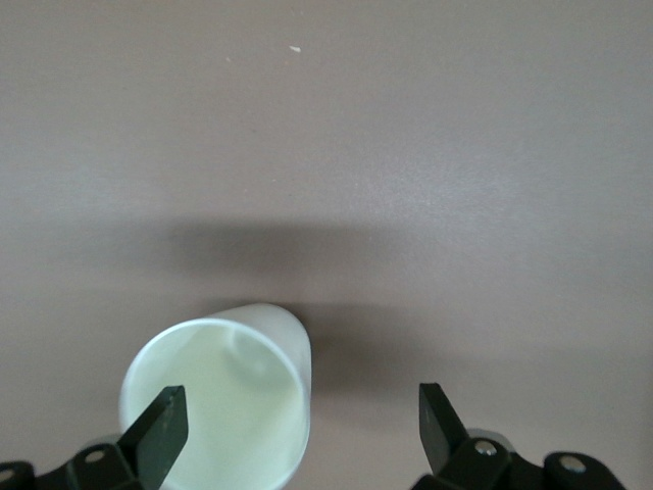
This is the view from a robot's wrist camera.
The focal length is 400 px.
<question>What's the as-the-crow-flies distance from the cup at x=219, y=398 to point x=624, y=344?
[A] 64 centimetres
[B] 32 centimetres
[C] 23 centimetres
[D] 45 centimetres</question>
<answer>[C] 23 centimetres</answer>
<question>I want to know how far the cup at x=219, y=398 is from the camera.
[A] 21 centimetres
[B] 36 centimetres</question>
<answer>[A] 21 centimetres</answer>
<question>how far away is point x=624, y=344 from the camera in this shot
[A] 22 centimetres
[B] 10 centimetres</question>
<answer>[A] 22 centimetres</answer>
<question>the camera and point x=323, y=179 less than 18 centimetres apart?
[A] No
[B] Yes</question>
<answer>[A] No</answer>
